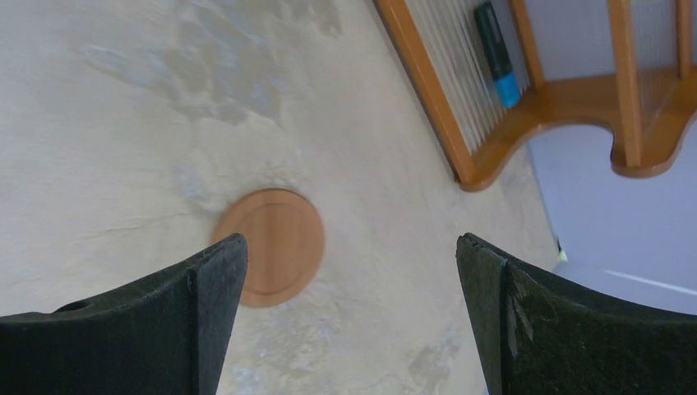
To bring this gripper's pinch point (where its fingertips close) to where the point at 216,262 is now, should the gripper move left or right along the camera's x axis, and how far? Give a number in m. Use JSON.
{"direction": "left", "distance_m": 0.044}

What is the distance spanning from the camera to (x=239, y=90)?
0.240 meters

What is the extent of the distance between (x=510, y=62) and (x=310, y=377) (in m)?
0.390

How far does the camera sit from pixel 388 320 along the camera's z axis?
362 mm

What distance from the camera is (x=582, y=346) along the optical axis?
6.8 centimetres

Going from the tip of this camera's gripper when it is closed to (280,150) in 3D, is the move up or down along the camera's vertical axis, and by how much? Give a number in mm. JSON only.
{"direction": "up", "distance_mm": 54}

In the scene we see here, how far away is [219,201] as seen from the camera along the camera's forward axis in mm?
242

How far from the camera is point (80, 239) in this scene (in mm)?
198

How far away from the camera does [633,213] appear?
0.472 meters

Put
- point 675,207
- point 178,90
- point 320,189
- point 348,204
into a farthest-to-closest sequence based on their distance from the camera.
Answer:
point 675,207 → point 348,204 → point 320,189 → point 178,90

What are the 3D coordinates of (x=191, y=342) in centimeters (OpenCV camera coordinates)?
(-4.5, 3.8, 9.8)

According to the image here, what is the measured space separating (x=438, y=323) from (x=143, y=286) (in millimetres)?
379

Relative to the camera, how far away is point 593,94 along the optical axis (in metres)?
0.373

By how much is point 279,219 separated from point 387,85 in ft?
0.501

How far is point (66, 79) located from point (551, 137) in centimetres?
50.8

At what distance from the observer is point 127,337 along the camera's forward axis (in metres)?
0.071

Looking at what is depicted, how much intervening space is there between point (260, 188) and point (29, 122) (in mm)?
130

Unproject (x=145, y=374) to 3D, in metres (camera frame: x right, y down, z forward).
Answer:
(-0.046, 0.037, 0.077)

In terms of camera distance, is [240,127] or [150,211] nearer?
[150,211]

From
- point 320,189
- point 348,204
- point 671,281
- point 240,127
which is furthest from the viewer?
point 671,281

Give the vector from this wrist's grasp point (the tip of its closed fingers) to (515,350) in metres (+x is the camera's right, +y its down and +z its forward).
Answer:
(0.045, 0.025, -0.054)

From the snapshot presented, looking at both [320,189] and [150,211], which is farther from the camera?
[320,189]

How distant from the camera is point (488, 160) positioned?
383 millimetres

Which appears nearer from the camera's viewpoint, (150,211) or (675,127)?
(150,211)

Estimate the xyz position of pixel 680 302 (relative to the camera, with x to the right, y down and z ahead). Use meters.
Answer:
(0.462, 0.141, 0.502)

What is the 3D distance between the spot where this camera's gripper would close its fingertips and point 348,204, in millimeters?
161

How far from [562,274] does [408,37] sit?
525 mm
